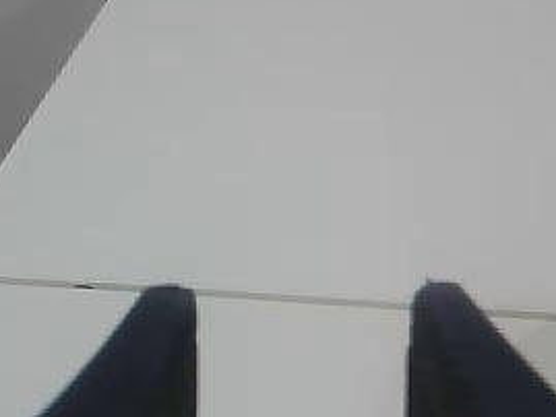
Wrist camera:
I need to know if point [507, 77] is closer than 400 mm to the camera. nope
So how far away from us is point [1, 395] in this picture? 471 mm
what depth is point [83, 203] at 573 mm
For this image, determine the depth of point [131, 60]. 689 mm
